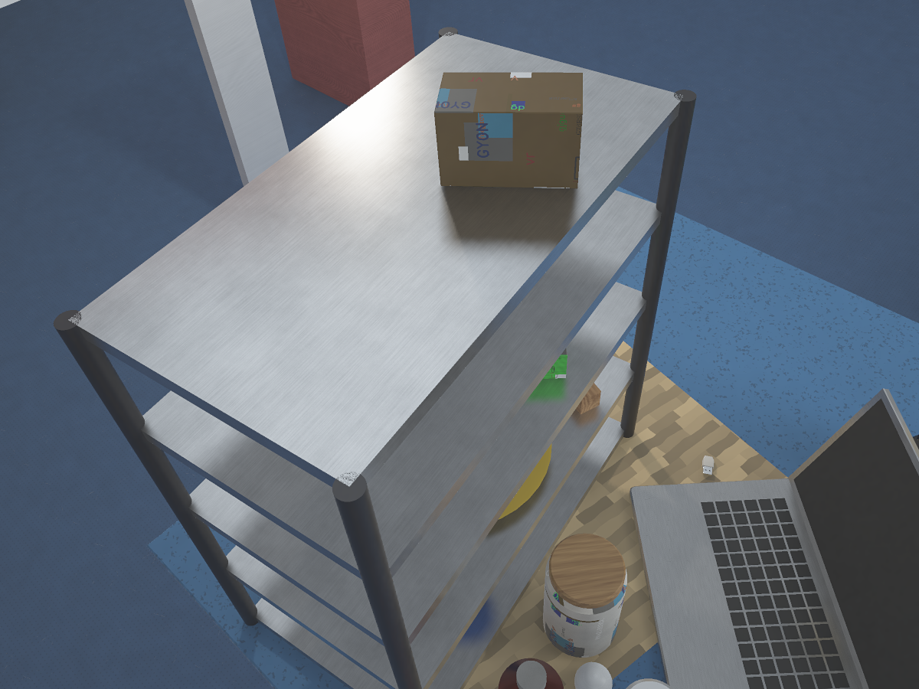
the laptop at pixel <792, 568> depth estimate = 98.3 cm
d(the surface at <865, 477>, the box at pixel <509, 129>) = 63.1 cm
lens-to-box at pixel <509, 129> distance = 62.3 cm
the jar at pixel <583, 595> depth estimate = 83.3 cm
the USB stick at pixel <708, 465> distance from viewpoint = 109.5 cm
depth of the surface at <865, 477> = 93.3 cm
